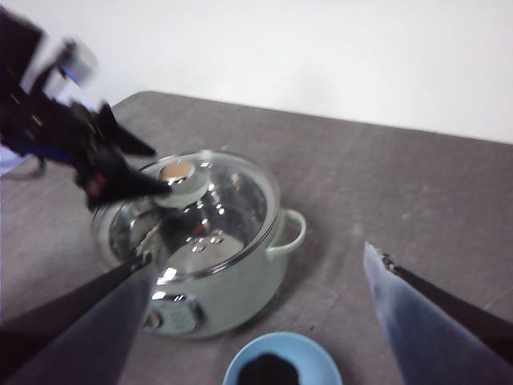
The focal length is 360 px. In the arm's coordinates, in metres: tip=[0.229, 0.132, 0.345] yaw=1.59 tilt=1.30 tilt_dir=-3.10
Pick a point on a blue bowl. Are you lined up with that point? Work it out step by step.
Blue bowl: at (241, 371)
Going straight down, the gripper lands: below the image
Gap right in the image ≈ -0.038 m
Gap up in the image ≈ 0.106 m
Image right, in the arm's axes = (cos(yaw), sin(yaw)) = (cos(1.59), sin(1.59)) = (-0.019, 1.000)
Image up, in the arm's axes = (-sin(yaw), cos(yaw)) = (-1.000, -0.019)
Move = gap right × image right + gap up × image up = -0.038 × (-0.019, 1.000) + 0.106 × (-1.000, -0.019) = (-0.105, -0.040) m
New position = tip + move = (0.229, 0.132) + (-0.105, -0.040) = (0.124, 0.092) m
Distance to move = √((-0.105)² + (-0.040)²) = 0.112 m
Lined up (within 0.02 m)? 0.112 ≥ 0.02, so no
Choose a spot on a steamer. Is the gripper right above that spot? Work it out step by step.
Steamer: at (241, 289)
Going straight down, the gripper lands: below the image
Gap right in the image ≈ -0.037 m
Gap up in the image ≈ 0.170 m
Image right, in the arm's axes = (cos(yaw), sin(yaw)) = (cos(1.59), sin(1.59)) = (-0.019, 1.000)
Image up, in the arm's axes = (-sin(yaw), cos(yaw)) = (-1.000, -0.019)
Move = gap right × image right + gap up × image up = -0.037 × (-0.019, 1.000) + 0.170 × (-1.000, -0.019) = (-0.169, -0.040) m
New position = tip + move = (0.229, 0.132) + (-0.169, -0.040) = (0.060, 0.092) m
Distance to move = √((-0.169)² + (-0.040)²) = 0.174 m
Lined up (within 0.02 m)? 0.174 ≥ 0.02, so no
